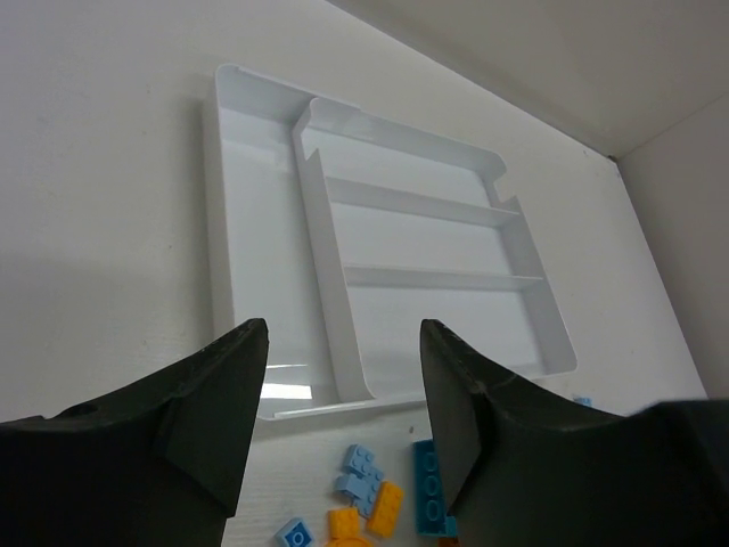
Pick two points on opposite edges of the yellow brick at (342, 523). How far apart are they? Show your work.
Physical size: about 1.9 cm
Endpoints: (329, 524), (357, 522)
Apparent size = sqrt((357 - 329)^2 + (524 - 522)^2) = 28 px
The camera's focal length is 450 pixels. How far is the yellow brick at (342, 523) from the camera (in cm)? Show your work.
Distance from the camera = focal length * physical size / apparent size = 450 * 1.9 / 28 = 30.5 cm
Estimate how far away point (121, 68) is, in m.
0.33
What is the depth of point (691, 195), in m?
0.76
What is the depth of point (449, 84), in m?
0.60
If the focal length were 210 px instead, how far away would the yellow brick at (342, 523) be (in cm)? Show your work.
Distance from the camera = focal length * physical size / apparent size = 210 * 1.9 / 28 = 14.2 cm
